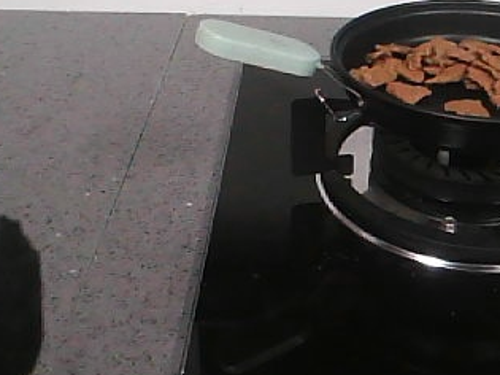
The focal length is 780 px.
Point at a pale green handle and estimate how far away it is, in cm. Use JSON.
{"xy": [246, 45], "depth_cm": 37.8}
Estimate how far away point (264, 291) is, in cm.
38.8
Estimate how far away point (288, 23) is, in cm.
70.1
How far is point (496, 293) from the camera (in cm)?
38.9
